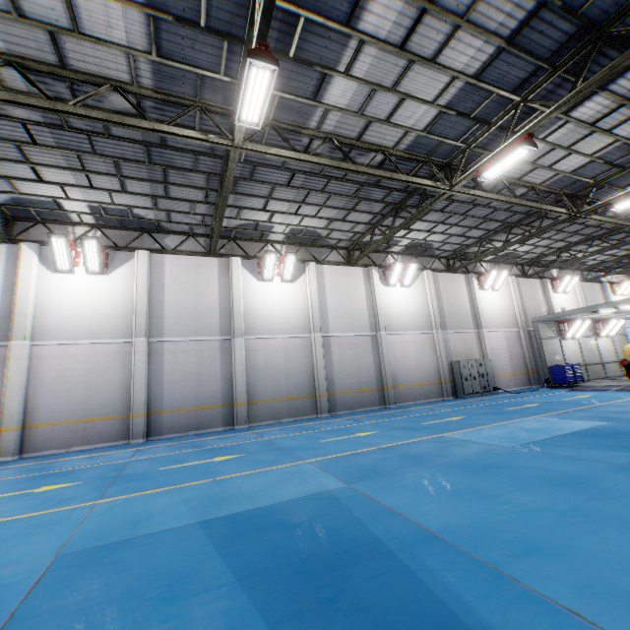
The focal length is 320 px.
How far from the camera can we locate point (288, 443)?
9.49 metres

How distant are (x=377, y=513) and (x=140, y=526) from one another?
3.32 m

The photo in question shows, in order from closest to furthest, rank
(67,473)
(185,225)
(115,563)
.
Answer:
(115,563) → (67,473) → (185,225)

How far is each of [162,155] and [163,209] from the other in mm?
3326

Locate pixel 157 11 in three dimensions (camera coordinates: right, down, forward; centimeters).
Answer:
(-310, -597, 619)

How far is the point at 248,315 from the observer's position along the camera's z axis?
1525cm

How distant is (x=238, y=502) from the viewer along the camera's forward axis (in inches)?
198

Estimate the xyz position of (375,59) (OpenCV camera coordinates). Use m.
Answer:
(1.45, -6.14, 7.57)

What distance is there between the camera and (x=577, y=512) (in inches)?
147

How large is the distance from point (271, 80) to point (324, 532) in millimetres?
7810

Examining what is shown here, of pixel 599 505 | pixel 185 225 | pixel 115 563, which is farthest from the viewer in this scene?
pixel 185 225

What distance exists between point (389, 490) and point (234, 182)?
10.9 m

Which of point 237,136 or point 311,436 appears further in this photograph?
point 311,436

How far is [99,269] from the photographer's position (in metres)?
13.1

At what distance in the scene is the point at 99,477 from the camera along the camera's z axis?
24.1 ft

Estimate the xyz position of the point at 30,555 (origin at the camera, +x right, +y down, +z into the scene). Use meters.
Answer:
(-3.49, 2.95, 3.86)

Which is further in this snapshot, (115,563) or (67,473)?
(67,473)

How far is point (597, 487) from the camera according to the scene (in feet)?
14.4

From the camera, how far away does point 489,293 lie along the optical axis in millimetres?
22125

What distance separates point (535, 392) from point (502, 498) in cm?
1745

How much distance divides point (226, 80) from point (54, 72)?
3.74 metres

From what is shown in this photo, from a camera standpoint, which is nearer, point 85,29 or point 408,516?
point 408,516

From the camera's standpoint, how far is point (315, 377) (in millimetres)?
15703
